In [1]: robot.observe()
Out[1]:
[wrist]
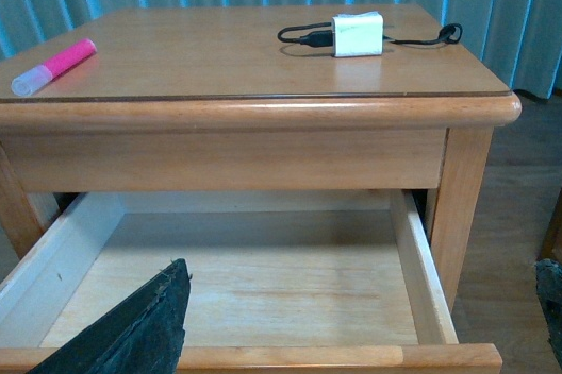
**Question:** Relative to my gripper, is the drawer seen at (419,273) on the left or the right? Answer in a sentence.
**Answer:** With the gripper as reference, the drawer seen at (419,273) sits to the right.

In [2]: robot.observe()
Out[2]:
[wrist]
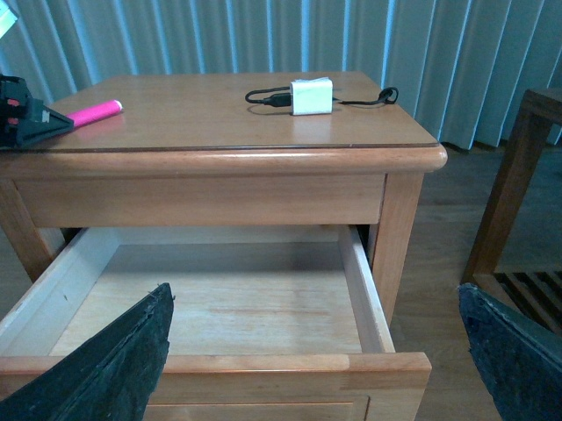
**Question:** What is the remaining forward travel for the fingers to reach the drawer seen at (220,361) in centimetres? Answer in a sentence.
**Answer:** For the fingertips to be even with the drawer seen at (220,361), the arm must advance 8.1 cm.

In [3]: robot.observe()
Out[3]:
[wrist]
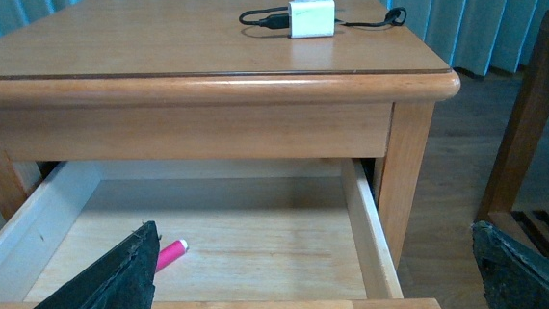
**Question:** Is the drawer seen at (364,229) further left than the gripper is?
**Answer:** nope

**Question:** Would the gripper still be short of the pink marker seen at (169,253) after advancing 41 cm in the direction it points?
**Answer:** nope

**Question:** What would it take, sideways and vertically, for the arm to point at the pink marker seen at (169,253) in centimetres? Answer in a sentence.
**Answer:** The in-plane displacement between the gripper axis and the pink marker seen at (169,253) amounts to 12.3 cm left and 23.2 cm down.

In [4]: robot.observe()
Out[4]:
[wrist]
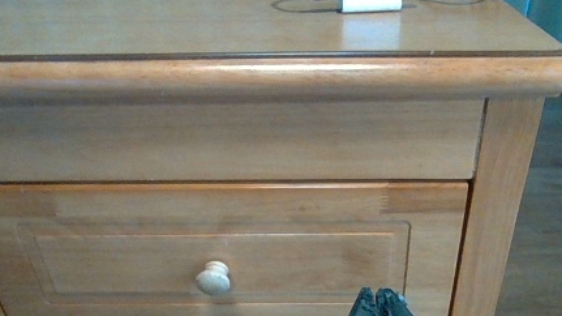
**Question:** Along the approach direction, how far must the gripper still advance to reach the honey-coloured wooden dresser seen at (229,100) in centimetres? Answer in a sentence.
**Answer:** For the fingertips to be even with the honey-coloured wooden dresser seen at (229,100), the arm must advance 23.0 cm.

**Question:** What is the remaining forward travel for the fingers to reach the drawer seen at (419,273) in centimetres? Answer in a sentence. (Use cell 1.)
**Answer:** Ignoring sideways offset, the drawer seen at (419,273) is ahead of the fingertips along the approach axis by 19.4 cm.

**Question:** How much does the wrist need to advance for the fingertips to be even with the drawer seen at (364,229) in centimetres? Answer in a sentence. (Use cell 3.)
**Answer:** The gripper's remaining advance to be level with the drawer seen at (364,229) is 20.3 cm.

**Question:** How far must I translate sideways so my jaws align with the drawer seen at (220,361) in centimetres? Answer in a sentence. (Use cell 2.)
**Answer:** The horizontal offset in the image from the tool tip to the drawer seen at (220,361) is 5.0 cm left.

